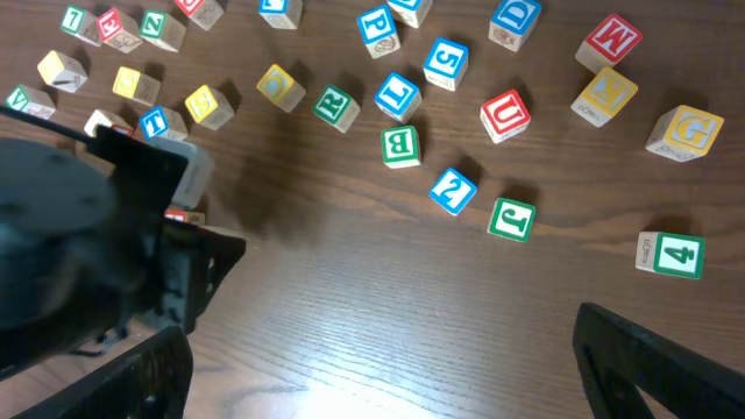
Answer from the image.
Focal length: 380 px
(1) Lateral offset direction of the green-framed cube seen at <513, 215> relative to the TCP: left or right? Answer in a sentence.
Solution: To line up with the green-framed cube seen at <513, 215>, the gripper must shift right.
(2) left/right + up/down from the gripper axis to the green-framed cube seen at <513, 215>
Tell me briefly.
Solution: Move the gripper 4.5 inches right and 2.4 inches down.
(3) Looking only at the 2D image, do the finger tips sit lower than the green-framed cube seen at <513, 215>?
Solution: Yes.
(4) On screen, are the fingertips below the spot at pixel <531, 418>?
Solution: No.
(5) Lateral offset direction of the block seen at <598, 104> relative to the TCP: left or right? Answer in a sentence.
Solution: To line up with the block seen at <598, 104>, the gripper must shift right.
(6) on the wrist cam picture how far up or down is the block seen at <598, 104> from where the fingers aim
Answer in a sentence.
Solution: The up/down offset of the block seen at <598, 104> from the tool axis, in the end effector's frame, is 0.9 inches up.
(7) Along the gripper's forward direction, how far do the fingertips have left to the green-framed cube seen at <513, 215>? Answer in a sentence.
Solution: In the gripper's forward direction, the gap from the tips to the green-framed cube seen at <513, 215> measures 7.9 inches.
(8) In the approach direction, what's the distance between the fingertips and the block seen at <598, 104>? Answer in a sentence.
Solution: The block seen at <598, 104> lies ahead of the gripper tips, along the gripper axis, by 9.0 inches.
